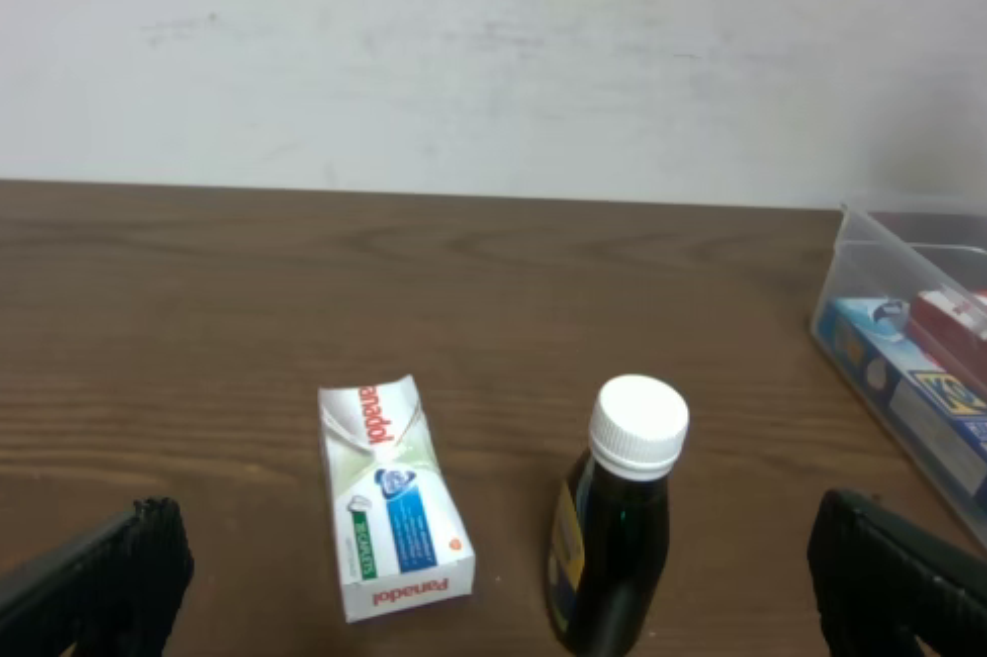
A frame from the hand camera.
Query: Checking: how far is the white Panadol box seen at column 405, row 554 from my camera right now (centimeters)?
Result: Roughly 24.8 cm.
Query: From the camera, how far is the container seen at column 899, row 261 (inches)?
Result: Roughly 14.2 in.
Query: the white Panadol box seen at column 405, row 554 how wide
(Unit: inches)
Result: Roughly 1.8 in.
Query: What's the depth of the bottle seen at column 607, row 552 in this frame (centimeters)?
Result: Roughly 22.0 cm.
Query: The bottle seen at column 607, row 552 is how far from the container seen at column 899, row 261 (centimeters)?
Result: Roughly 25.7 cm.
